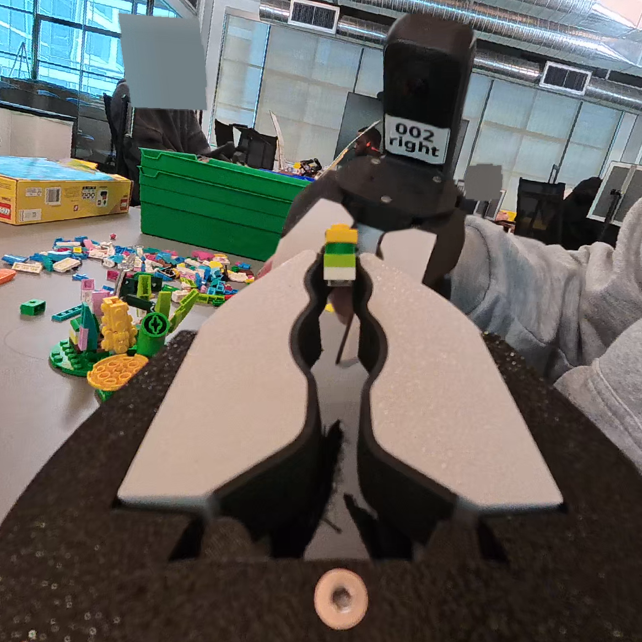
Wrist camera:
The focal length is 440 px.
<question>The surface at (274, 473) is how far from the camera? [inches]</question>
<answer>About 2.7 in from the camera.</answer>
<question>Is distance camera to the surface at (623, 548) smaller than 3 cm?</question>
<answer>no</answer>
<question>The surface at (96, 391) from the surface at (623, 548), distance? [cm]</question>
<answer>I'd say 28.5 cm.</answer>
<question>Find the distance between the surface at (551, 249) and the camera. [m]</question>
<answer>Its depth is about 0.372 m.</answer>
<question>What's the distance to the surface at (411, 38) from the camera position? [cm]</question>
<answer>The camera is 20.3 cm from the surface at (411, 38).</answer>
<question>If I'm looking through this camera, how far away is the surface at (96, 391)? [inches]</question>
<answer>11.1 in or so.</answer>
